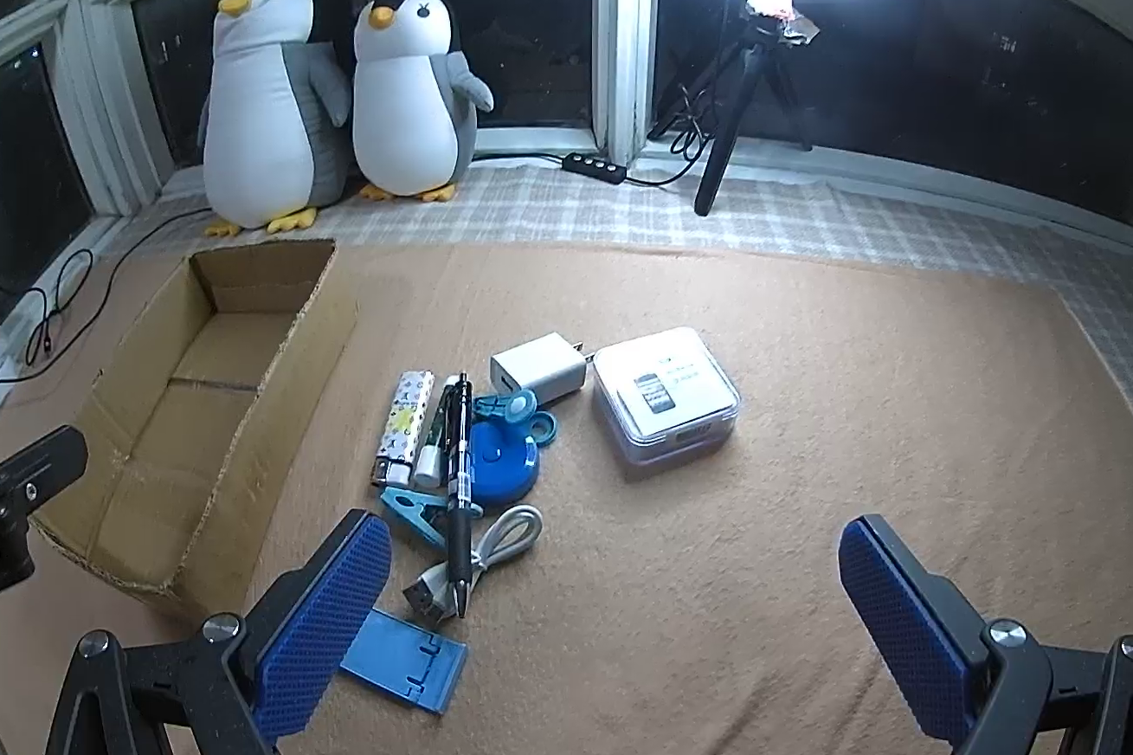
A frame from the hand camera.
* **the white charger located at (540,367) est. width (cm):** 4
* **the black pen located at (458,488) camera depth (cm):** 25
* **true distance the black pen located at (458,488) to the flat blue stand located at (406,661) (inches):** 4
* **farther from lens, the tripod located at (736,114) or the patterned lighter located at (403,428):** tripod
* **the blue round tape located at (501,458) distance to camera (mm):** 278
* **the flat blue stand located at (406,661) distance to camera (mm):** 208
